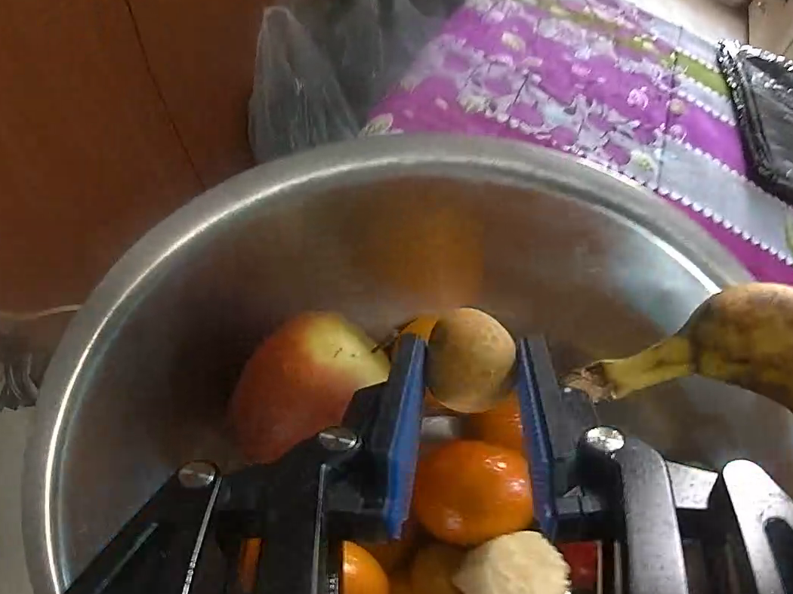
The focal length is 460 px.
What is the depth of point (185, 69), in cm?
55.2
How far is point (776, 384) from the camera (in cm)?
9.7
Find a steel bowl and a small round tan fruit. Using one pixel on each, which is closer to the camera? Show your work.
Steel bowl: pixel (390, 229), depth ~ 17.4 cm
Small round tan fruit: pixel (470, 355), depth ~ 11.3 cm
Depths: 11.3 < 17.4
Answer: small round tan fruit
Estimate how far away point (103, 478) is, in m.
0.106
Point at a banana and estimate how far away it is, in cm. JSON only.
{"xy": [776, 341], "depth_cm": 9.7}
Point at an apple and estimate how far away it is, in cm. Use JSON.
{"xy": [302, 375], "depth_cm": 13.7}
